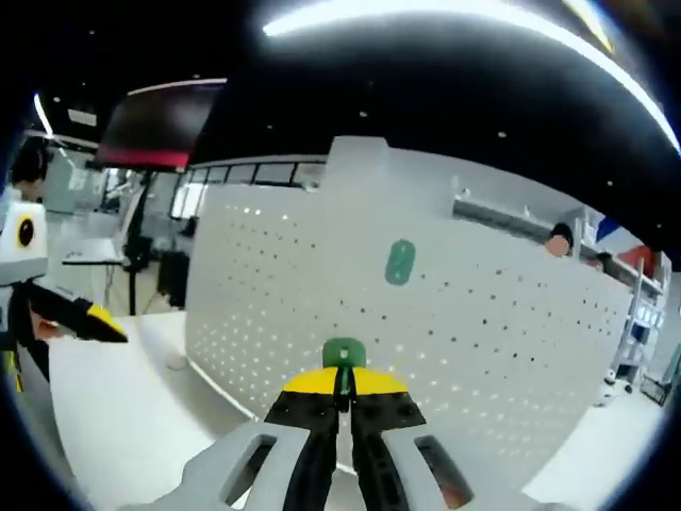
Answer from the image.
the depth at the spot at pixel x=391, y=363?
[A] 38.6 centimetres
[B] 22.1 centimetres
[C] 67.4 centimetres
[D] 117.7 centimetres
[B] 22.1 centimetres

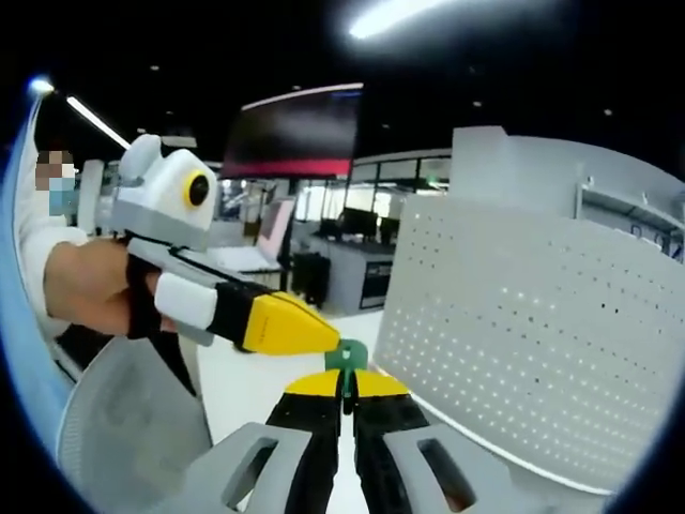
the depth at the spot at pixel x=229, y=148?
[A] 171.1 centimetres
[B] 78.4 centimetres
[B] 78.4 centimetres

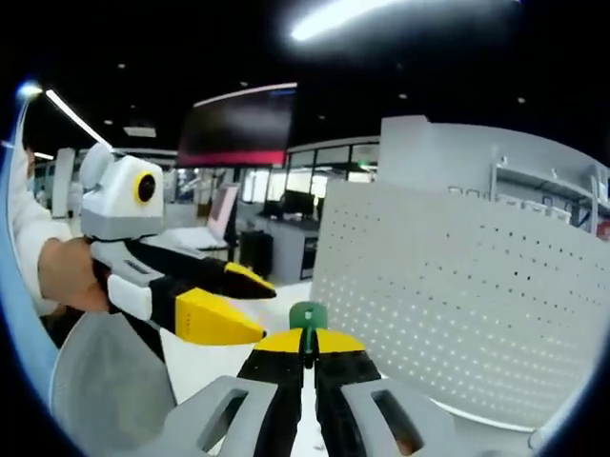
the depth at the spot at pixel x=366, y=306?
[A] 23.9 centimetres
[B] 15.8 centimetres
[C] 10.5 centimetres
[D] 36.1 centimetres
[D] 36.1 centimetres

